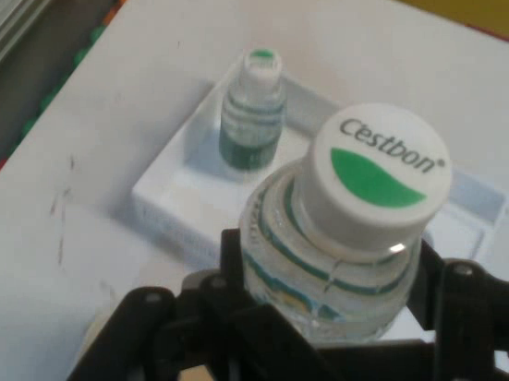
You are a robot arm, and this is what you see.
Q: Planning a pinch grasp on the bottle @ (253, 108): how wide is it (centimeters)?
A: Around 5.6 cm
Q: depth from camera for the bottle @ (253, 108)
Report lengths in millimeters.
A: Around 490 mm
